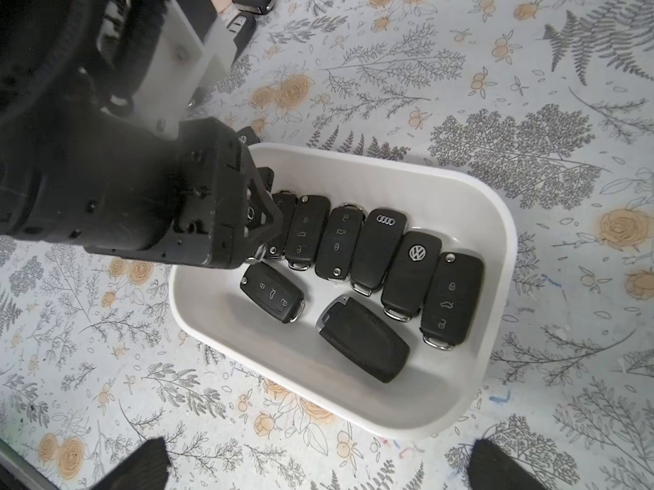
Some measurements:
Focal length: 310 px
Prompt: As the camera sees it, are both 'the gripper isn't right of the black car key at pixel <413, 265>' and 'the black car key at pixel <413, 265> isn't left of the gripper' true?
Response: yes

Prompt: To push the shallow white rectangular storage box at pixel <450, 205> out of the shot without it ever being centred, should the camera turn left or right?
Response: left

